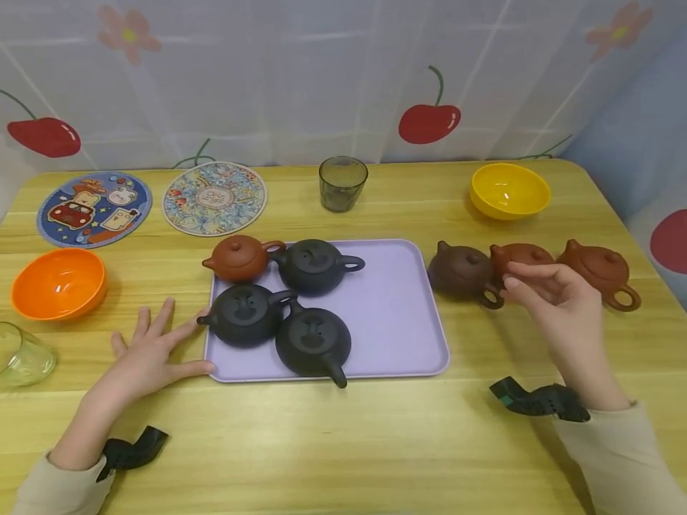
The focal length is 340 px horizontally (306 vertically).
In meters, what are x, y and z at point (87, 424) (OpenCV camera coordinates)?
(-0.238, 0.174, 0.289)

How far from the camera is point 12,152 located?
481 mm

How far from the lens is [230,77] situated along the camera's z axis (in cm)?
45.9

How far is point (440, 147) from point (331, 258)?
1.111 ft

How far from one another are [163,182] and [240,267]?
0.277 m

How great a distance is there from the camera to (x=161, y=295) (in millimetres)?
454

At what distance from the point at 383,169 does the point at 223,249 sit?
1.133 feet

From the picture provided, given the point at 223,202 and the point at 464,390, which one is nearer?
the point at 464,390

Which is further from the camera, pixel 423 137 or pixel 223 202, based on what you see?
pixel 423 137

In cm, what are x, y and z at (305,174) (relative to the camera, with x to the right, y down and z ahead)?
(-6.9, -16.6, 61.2)

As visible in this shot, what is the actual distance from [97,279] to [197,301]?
134mm

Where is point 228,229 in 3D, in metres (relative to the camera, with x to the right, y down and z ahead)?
(-0.183, -0.050, 0.524)

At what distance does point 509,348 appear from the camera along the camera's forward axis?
46.9 cm

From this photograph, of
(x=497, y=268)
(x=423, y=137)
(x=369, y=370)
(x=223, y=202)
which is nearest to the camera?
(x=369, y=370)

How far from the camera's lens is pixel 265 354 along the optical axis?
42.6cm

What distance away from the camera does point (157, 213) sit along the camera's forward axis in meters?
0.525

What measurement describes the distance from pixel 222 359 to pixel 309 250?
0.622 feet

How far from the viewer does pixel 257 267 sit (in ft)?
1.474

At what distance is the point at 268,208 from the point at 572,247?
17.39 inches

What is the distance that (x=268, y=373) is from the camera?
41.6 centimetres

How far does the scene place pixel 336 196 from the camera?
54.4cm

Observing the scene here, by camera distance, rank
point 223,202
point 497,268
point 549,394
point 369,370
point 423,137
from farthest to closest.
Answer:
1. point 423,137
2. point 223,202
3. point 497,268
4. point 369,370
5. point 549,394
